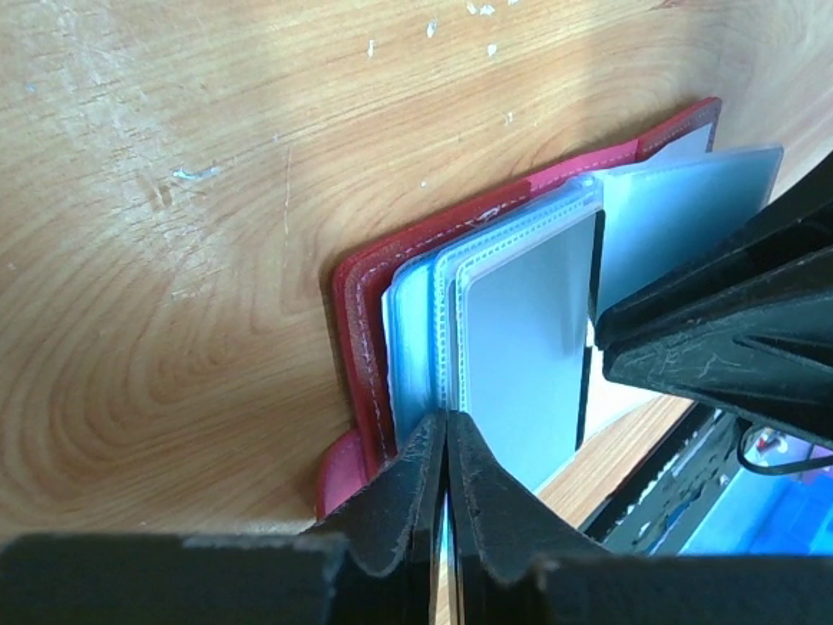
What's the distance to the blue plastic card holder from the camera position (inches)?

5.7 inches

